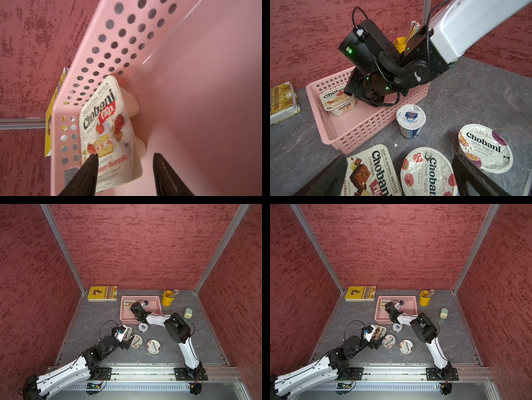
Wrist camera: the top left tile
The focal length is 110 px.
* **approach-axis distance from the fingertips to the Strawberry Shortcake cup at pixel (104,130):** 1.6 inches
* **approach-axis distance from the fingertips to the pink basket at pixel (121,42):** 2.9 inches
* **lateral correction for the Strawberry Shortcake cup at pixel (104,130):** left
